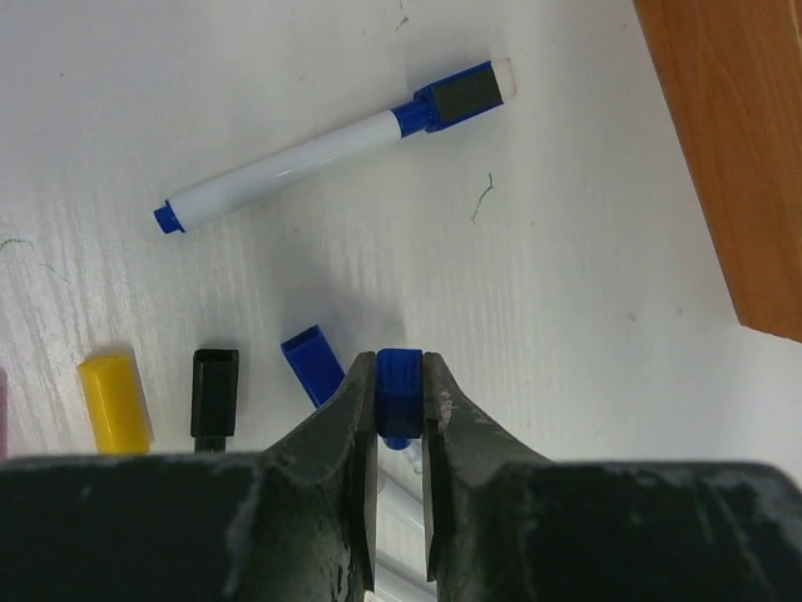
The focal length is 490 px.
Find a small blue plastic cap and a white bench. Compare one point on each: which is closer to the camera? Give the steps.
Small blue plastic cap: at (401, 378), depth ≈ 12.0 cm
White bench: at (564, 315), depth ≈ 18.5 cm
Comparison: 12.0 < 18.5
Answer: small blue plastic cap
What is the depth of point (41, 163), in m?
0.122
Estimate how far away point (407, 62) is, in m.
0.147
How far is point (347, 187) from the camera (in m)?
0.148
